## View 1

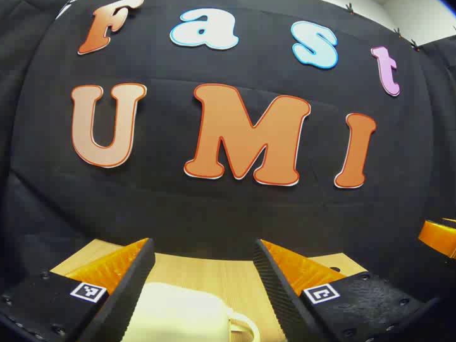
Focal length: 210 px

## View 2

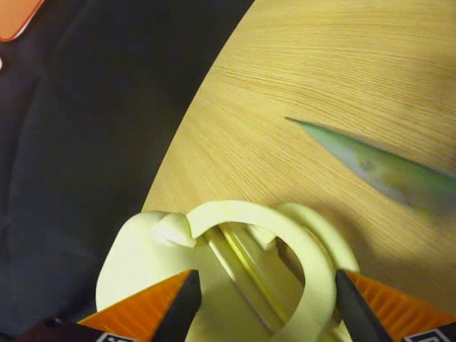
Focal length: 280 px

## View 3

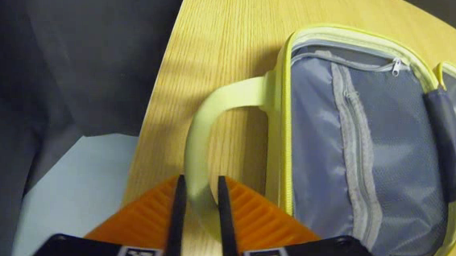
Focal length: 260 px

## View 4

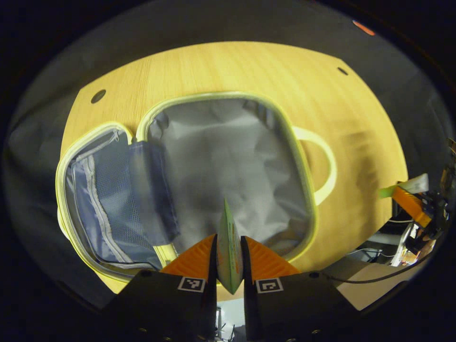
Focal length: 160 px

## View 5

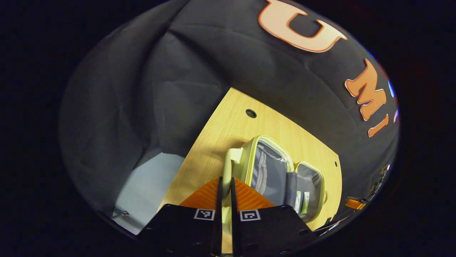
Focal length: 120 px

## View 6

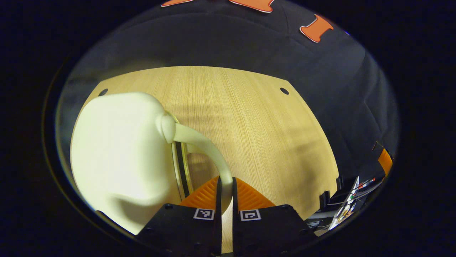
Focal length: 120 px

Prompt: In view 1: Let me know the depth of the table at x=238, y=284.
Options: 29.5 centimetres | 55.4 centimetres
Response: 55.4 centimetres

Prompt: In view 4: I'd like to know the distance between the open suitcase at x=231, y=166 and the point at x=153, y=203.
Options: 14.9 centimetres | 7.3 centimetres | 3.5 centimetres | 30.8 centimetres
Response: 14.9 centimetres

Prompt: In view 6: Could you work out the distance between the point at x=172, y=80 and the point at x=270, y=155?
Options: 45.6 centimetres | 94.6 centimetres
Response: 45.6 centimetres

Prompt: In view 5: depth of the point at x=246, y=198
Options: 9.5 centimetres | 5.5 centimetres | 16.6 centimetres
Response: 9.5 centimetres

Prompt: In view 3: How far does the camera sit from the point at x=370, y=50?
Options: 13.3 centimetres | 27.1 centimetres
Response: 27.1 centimetres

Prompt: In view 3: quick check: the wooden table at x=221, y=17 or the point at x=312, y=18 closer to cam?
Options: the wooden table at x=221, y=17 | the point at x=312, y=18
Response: the wooden table at x=221, y=17

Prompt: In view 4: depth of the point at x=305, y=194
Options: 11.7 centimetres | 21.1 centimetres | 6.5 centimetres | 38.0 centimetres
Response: 21.1 centimetres

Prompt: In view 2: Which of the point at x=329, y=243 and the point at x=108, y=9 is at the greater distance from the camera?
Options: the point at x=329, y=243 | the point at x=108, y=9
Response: the point at x=108, y=9

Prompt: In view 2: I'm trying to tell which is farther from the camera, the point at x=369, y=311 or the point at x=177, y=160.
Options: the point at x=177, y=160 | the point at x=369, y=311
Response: the point at x=177, y=160

